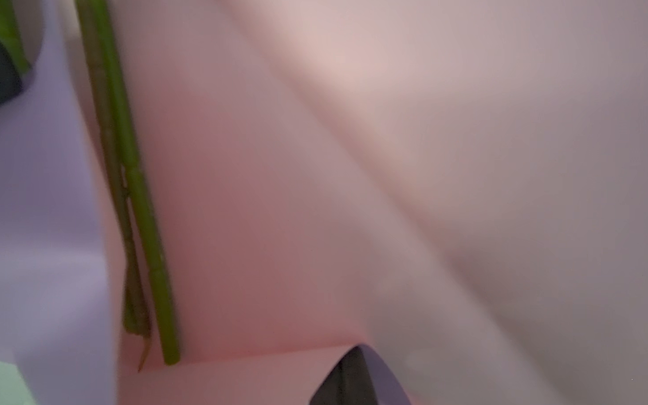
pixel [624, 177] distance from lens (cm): 6.2
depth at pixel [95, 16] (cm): 9.1
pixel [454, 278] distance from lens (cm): 7.9
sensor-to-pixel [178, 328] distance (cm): 12.3
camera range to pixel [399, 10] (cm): 6.6
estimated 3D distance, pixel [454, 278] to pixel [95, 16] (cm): 12.5
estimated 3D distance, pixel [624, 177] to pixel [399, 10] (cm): 6.0
